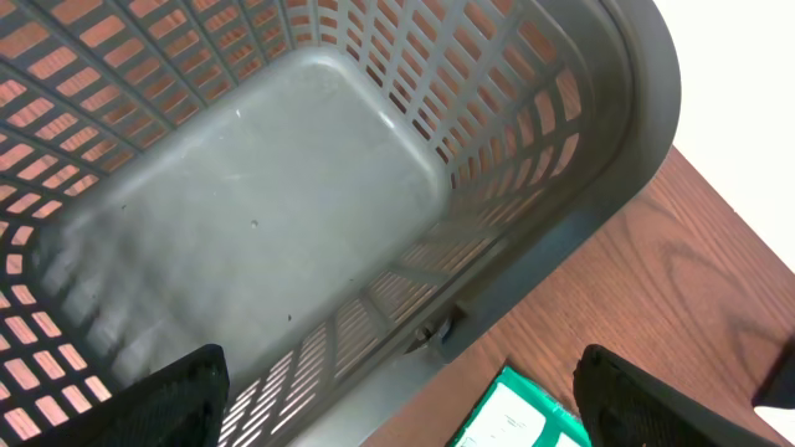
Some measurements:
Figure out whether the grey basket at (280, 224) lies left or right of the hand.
left

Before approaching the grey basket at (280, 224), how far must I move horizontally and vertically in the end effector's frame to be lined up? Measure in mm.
121 left, 107 down

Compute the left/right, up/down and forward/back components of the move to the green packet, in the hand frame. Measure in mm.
119 right, 284 down, 209 forward

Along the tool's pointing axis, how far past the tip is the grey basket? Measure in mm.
294

